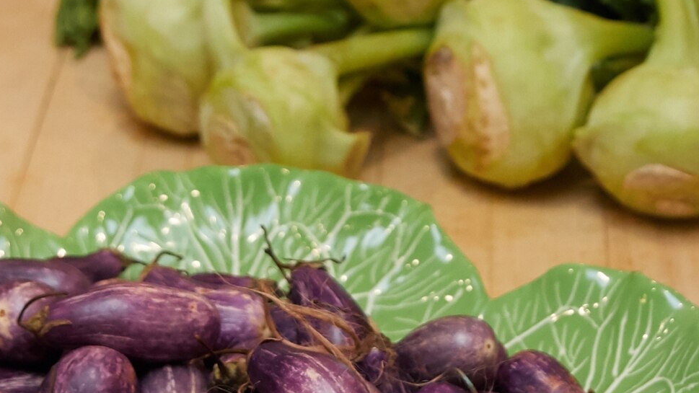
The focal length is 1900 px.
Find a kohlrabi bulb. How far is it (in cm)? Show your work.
Pixel: (516, 80)
Edges: (449, 156), (580, 11)
Size in the image = √((580 − 449)² + (156 − 11)²) = 195 px
Actual size ≈ 8.7 cm
Distance from the camera = focal length × actual size ÷ size in the image = 1900 × 8.7 ÷ 195 = 84.8 cm
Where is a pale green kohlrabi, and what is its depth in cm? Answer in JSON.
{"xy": [278, 76], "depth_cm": 83.3}
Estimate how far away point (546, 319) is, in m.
0.73
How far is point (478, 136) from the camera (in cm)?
85.0
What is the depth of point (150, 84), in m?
0.88
